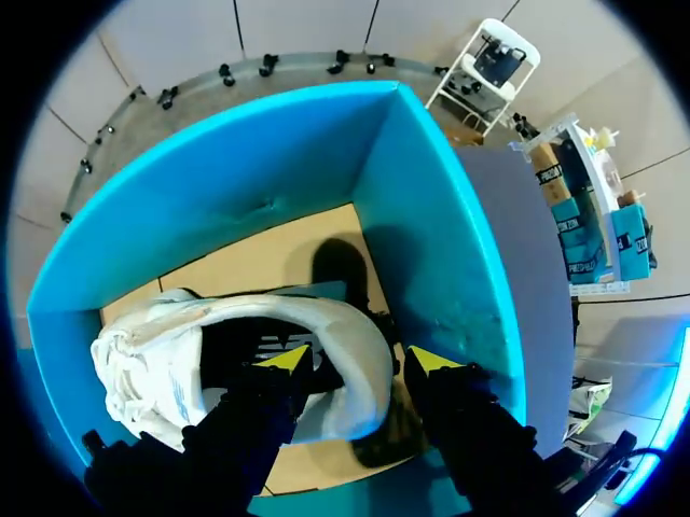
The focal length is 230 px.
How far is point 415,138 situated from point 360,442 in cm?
25.3

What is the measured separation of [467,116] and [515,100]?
67.0 cm

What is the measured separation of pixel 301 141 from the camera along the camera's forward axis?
9.1 centimetres

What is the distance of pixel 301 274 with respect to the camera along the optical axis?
189mm

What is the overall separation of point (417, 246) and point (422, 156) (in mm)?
47

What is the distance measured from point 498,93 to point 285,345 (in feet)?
4.822

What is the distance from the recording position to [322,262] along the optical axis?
0.635 feet

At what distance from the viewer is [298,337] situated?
0.457 feet

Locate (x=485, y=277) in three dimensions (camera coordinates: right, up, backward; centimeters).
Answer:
(4.4, -0.4, -7.1)

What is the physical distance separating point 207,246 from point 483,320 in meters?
0.196

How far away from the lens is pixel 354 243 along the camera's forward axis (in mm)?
200

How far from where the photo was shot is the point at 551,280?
25.3 cm

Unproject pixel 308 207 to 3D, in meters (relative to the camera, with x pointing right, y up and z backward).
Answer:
(-0.041, 0.046, -0.174)

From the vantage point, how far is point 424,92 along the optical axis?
3.993 ft

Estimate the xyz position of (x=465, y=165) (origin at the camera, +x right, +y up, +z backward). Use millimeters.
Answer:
(131, 125, -243)

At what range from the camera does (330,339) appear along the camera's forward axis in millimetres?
86

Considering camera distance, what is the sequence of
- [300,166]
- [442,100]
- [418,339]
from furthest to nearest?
[442,100] → [418,339] → [300,166]

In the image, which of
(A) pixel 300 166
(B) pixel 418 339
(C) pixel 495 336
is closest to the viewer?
(C) pixel 495 336

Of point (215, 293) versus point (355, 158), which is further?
point (215, 293)

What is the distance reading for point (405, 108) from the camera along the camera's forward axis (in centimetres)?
7.5

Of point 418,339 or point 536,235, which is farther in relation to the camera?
point 536,235

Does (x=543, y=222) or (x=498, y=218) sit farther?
(x=543, y=222)

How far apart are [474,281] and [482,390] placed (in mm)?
43
